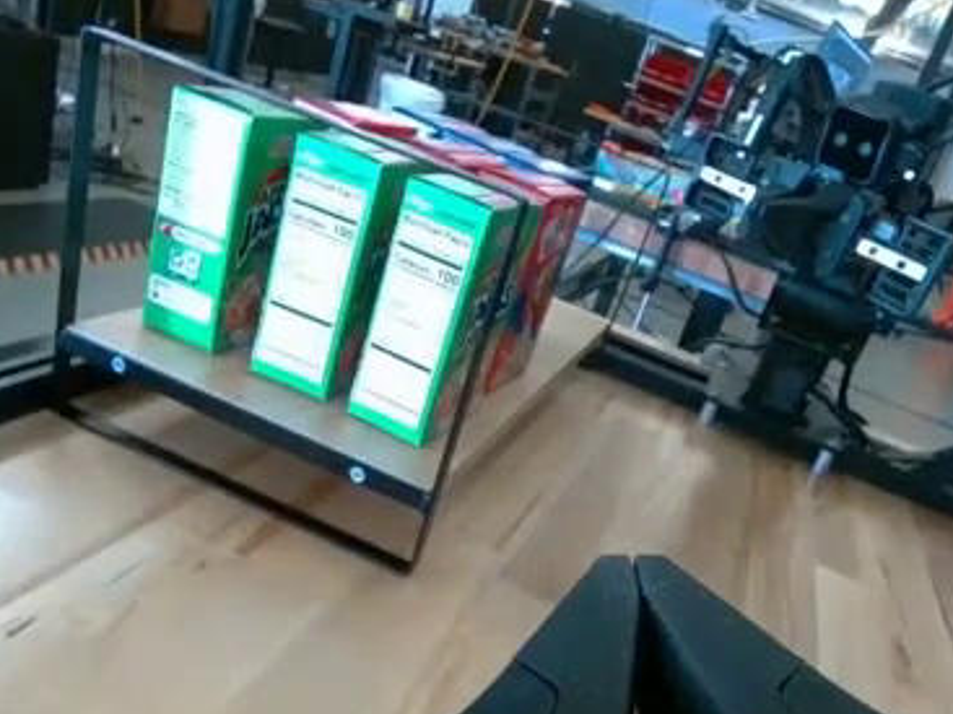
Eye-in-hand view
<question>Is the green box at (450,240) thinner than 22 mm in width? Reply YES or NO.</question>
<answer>NO</answer>
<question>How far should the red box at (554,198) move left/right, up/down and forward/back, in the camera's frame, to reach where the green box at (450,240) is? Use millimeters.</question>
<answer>45 mm left, 45 mm down and 88 mm back</answer>
